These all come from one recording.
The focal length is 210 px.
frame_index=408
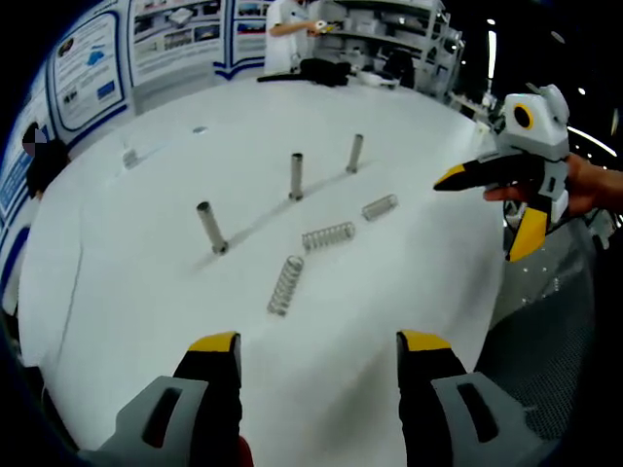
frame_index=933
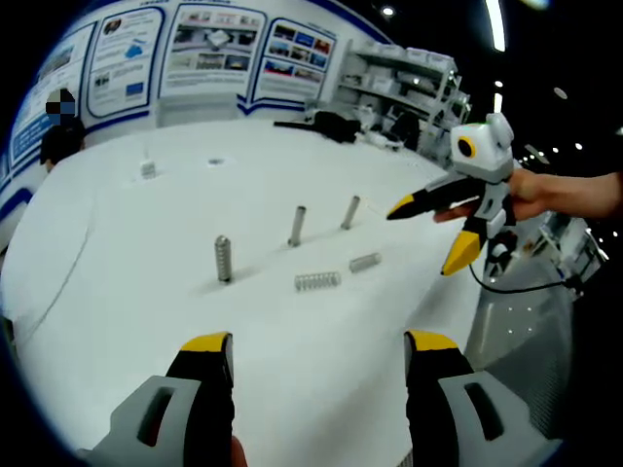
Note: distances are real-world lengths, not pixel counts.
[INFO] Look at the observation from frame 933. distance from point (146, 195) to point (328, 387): 40.2 cm
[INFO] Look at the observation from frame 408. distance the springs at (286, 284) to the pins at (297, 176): 11.3 cm
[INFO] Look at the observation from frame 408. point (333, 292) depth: 17.3 cm
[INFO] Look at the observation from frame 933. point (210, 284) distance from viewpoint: 19.8 cm
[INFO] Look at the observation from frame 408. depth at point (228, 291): 16.3 cm
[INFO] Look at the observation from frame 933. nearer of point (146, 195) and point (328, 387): Point (328, 387)
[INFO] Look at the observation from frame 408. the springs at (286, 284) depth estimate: 17.3 cm
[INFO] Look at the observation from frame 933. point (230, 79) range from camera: 147.0 cm
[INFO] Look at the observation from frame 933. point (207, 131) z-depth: 65.2 cm
